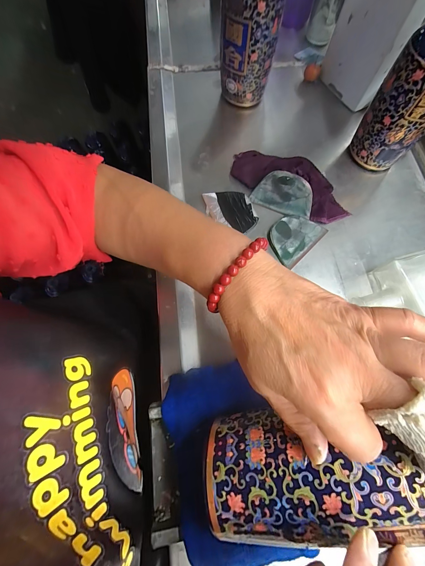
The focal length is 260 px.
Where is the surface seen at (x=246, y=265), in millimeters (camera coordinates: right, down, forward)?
(23, -12, 170)

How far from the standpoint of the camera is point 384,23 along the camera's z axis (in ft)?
1.034

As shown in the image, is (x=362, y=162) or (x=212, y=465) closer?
(x=212, y=465)

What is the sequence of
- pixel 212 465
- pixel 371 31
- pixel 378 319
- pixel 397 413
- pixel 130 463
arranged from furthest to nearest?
pixel 371 31
pixel 130 463
pixel 212 465
pixel 378 319
pixel 397 413

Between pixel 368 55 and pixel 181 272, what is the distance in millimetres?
448

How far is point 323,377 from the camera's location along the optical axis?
13.6 cm

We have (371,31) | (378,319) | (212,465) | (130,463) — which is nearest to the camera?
(378,319)

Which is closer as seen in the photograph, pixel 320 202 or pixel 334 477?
pixel 334 477

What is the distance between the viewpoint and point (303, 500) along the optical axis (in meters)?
0.168

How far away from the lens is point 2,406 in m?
0.168

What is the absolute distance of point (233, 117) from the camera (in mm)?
433

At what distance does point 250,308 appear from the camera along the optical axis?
161 mm

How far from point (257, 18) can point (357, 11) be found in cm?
16.5

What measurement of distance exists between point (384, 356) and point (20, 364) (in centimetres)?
22.1

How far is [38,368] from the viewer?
0.191 m

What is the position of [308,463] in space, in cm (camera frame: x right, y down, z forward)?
(6.2, 11.4, 17.3)

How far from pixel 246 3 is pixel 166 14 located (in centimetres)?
35.4

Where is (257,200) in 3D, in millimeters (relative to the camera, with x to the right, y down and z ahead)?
(66, -121, 365)

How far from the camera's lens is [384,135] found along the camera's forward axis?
0.325 m

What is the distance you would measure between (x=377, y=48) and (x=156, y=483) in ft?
1.970

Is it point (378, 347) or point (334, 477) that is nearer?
point (378, 347)

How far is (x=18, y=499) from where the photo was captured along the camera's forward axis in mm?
161

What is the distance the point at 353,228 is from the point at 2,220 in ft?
1.290
